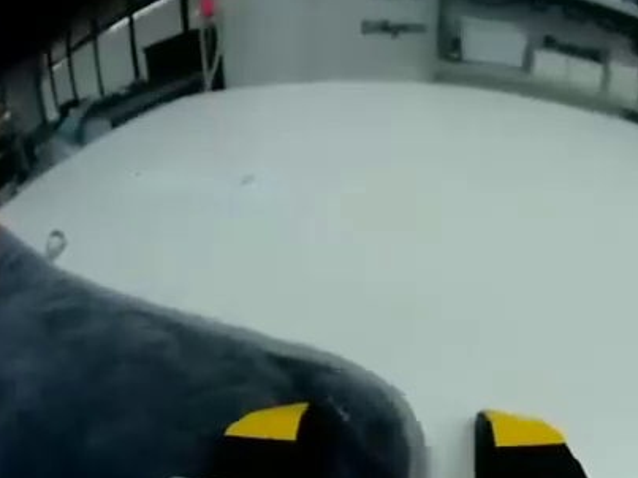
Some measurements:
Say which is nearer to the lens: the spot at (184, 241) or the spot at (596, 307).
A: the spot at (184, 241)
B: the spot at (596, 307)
B: the spot at (596, 307)
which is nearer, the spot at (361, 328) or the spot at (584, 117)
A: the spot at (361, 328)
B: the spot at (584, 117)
A: the spot at (361, 328)
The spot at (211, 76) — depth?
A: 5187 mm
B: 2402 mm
B: 2402 mm
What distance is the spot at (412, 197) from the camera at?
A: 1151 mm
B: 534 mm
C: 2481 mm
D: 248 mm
D: 248 mm
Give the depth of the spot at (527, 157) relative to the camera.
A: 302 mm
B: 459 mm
A: 302 mm
